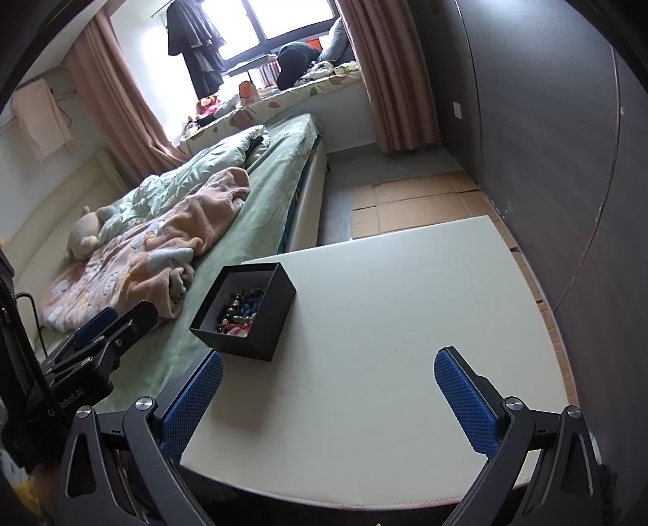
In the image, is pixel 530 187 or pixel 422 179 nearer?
pixel 530 187

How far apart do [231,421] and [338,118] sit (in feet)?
5.750

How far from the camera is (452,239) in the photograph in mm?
327

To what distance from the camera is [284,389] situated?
25.6 centimetres

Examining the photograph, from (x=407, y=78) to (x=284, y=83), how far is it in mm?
883

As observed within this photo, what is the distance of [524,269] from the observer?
68.9 centimetres

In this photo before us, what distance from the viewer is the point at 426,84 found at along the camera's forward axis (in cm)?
119.7

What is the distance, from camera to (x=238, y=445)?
0.705 ft

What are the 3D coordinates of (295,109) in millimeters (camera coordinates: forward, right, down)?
(1488, -199, -1050)

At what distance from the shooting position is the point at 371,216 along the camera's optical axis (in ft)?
3.889

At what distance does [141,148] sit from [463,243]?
7.501ft

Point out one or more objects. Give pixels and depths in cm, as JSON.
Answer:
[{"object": "table", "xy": [406, 316], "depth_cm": 27.4}, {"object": "box", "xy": [267, 320], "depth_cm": 28.7}, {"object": "jewelry", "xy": [240, 312], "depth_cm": 32.0}]

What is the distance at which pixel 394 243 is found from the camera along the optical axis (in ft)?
1.190

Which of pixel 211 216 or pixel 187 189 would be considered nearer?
pixel 211 216

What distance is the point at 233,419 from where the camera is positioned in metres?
0.242

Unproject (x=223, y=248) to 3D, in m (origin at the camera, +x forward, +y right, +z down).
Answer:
(0.522, -0.218, -0.033)

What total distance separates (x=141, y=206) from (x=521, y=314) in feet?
4.588

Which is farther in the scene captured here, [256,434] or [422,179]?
[422,179]
